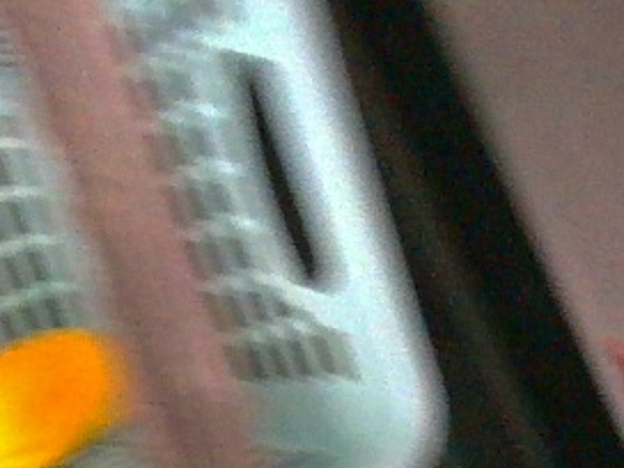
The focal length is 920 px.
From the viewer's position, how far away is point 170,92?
47.4 cm

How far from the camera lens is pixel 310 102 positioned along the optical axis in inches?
16.04

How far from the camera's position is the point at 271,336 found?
46.9 cm

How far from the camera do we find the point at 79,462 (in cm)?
44.8

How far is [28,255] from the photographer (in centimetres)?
46.4

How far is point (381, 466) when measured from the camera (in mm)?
406

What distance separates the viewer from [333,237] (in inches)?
16.28

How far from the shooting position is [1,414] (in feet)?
1.302

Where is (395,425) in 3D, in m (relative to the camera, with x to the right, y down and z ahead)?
(0.039, 0.088, 0.416)

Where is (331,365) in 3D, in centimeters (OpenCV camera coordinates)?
(1.0, 6.5, 44.7)

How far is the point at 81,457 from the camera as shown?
0.446m
